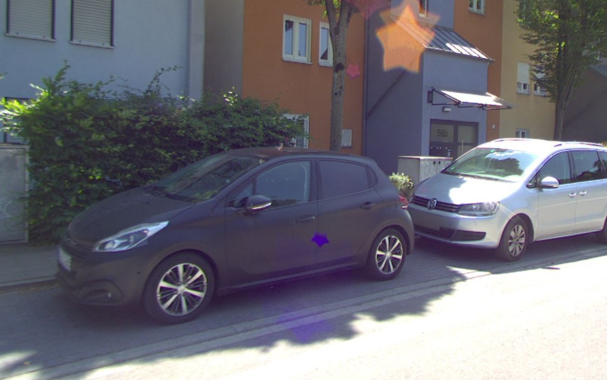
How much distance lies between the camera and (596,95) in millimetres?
20761

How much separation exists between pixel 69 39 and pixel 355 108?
8.27m

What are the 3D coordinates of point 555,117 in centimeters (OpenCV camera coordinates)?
(1116, -306, 2204)

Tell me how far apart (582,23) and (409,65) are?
6.77 meters

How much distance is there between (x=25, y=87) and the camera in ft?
34.0

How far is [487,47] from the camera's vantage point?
19.1 meters

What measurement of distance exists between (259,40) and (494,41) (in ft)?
33.7

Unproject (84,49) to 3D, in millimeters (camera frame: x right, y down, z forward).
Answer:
(-4587, -2839, 10917)

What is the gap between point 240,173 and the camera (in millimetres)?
5214

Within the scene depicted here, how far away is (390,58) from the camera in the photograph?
15.0 meters

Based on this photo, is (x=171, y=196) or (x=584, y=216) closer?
(x=171, y=196)

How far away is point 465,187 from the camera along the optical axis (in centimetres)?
757

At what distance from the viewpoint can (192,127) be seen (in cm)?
785

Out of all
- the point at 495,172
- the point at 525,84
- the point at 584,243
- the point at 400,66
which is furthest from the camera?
the point at 525,84

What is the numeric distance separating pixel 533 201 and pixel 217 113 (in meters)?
5.20

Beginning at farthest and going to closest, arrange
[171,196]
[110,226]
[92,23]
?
[92,23]
[171,196]
[110,226]

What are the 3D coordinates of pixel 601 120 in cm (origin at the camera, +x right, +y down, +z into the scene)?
(1242, -276, 2065)

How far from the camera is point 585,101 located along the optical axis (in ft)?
69.2

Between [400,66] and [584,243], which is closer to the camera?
[584,243]

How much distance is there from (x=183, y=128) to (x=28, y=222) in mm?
2409

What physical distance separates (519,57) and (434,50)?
8.20m

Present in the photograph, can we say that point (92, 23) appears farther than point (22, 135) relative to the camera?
Yes

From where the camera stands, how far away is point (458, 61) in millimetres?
14662
